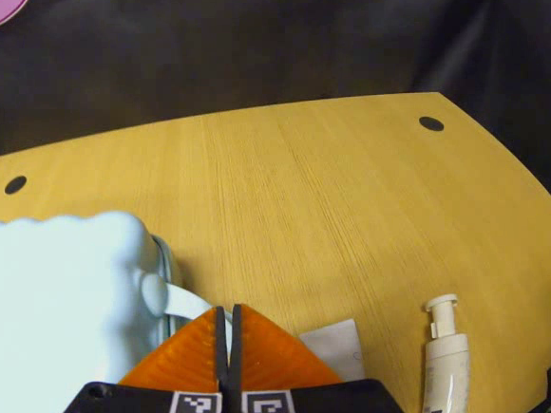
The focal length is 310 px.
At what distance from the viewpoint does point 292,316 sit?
28.4 centimetres

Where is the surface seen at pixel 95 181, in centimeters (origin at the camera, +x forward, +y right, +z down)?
(46.4, -31.4, -4.5)

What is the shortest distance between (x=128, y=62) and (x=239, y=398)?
0.611m

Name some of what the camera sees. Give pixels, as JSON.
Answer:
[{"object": "pale blue suitcase", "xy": [42, 320]}]

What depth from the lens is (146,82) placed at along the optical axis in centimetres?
52.0

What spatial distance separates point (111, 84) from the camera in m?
0.500

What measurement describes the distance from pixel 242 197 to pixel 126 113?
0.373 meters

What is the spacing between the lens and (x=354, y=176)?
433 millimetres

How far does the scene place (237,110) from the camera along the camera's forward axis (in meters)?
0.606

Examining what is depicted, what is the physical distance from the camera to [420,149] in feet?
1.527

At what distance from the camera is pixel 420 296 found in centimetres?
28.6

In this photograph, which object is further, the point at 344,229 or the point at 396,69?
the point at 396,69

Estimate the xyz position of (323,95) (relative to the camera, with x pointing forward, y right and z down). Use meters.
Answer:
(0.646, 0.117, -0.283)

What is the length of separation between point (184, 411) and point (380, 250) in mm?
312

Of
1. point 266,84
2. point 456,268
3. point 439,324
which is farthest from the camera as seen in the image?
point 266,84

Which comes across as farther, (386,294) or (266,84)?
(266,84)

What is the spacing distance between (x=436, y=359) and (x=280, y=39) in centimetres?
61.3

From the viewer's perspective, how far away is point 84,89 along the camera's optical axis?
19.27 inches
